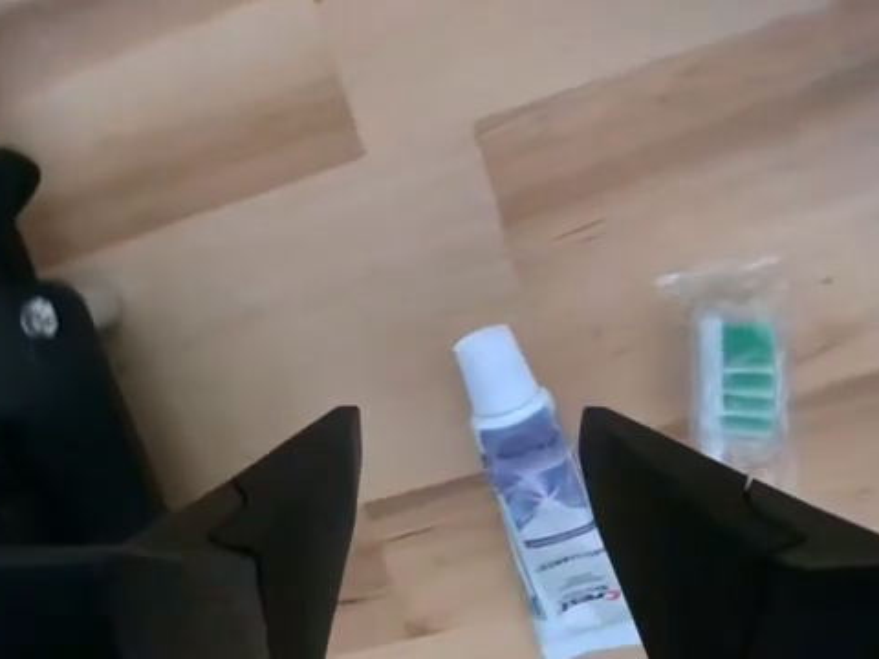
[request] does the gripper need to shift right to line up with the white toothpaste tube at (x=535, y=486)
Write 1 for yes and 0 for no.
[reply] 1
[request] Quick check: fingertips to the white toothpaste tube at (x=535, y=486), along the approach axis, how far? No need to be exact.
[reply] 4 centimeters
